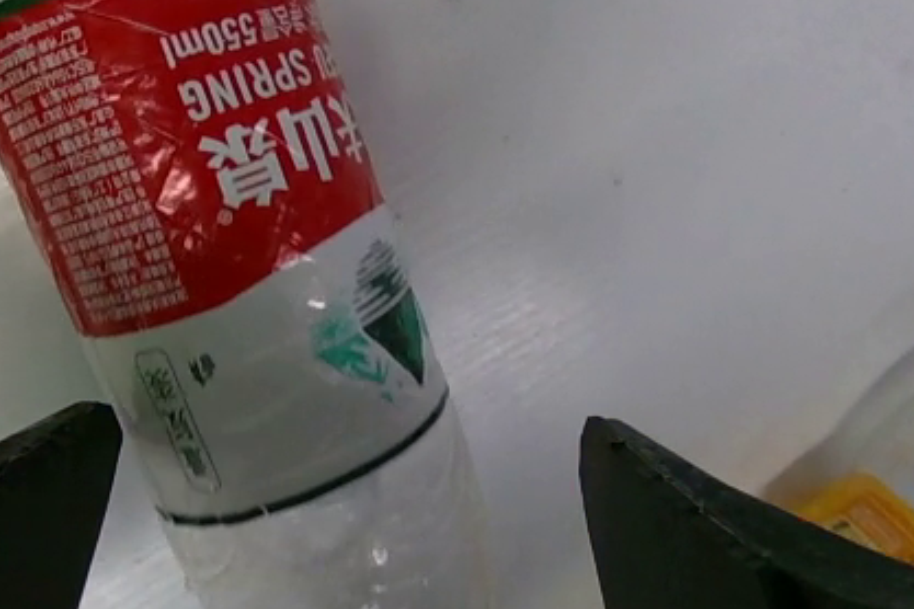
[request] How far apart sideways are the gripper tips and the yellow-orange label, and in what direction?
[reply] Right: 13cm.
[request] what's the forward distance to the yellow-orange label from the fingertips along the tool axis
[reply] 3cm.
